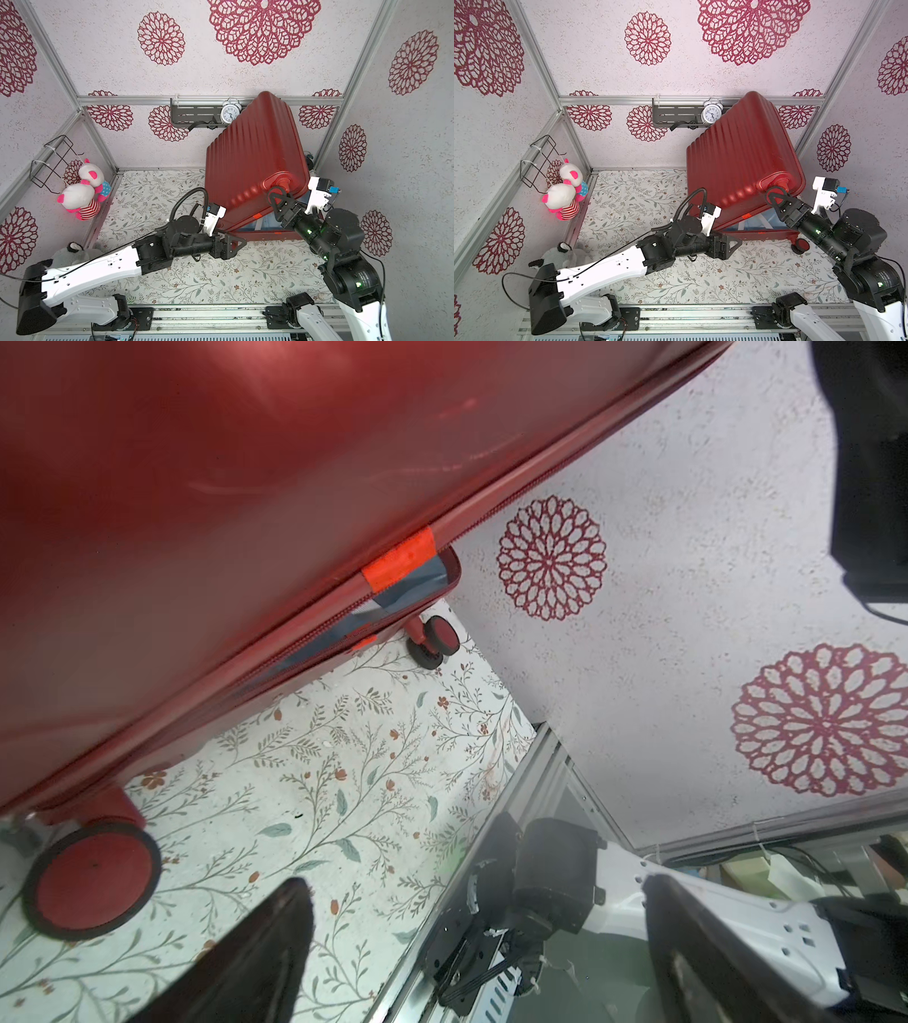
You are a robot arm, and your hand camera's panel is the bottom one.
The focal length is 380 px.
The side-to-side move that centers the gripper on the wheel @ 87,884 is 23.1 centimetres left.
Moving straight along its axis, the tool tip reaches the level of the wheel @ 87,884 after 8.3 centimetres.
